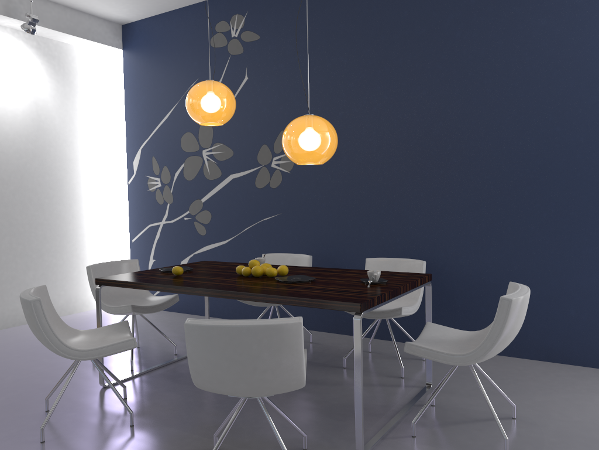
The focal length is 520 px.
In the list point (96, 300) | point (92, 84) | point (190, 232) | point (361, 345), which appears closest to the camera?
point (361, 345)

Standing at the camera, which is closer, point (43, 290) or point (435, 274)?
point (43, 290)

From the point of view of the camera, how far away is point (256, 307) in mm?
5524

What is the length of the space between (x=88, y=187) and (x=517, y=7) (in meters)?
5.03

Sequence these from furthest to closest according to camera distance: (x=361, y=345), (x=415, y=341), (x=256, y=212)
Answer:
(x=256, y=212) → (x=415, y=341) → (x=361, y=345)

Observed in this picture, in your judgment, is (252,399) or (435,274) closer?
(252,399)

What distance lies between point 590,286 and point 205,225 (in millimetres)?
3811

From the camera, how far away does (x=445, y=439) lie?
2783 mm

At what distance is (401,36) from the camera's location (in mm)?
4530

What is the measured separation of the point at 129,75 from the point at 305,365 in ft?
16.6

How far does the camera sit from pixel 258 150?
5.40m

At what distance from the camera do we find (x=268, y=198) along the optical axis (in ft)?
17.6

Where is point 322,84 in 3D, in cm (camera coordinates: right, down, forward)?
(22, -134, 497)

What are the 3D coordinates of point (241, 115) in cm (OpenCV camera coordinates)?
(-61, -116, 549)

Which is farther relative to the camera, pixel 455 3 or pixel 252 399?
pixel 455 3

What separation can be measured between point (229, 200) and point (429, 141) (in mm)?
2268

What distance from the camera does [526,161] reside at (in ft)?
13.3

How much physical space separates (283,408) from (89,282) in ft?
6.64

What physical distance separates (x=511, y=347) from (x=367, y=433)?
1.88 m

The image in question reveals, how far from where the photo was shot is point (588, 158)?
383cm

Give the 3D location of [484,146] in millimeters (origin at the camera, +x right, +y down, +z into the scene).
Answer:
(1499, -634, 4213)

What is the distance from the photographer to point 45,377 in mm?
3939

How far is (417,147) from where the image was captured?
4.51 metres
